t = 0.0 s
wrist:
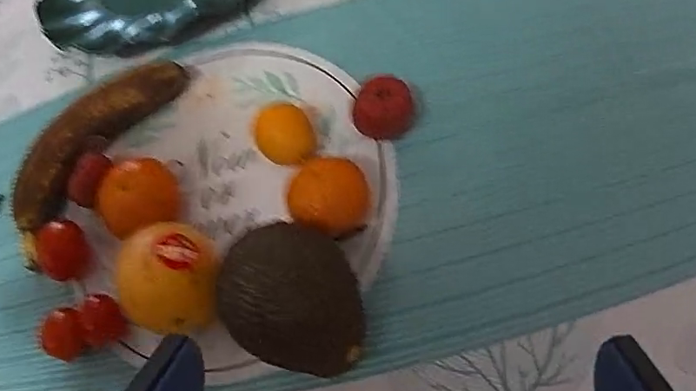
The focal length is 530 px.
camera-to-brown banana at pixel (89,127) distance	27.6cm
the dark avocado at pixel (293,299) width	6.4cm
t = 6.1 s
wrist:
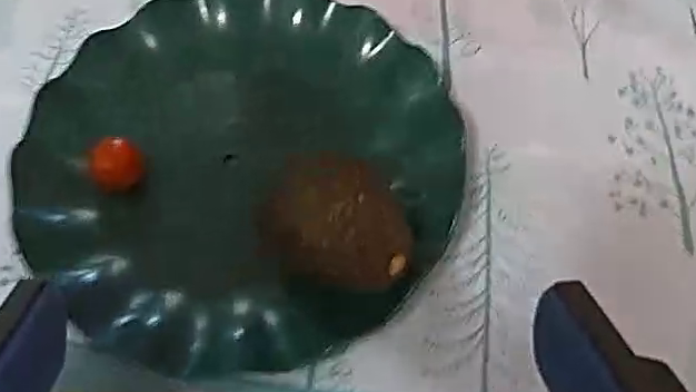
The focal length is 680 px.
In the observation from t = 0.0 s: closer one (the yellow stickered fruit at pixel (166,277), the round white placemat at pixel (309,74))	The yellow stickered fruit
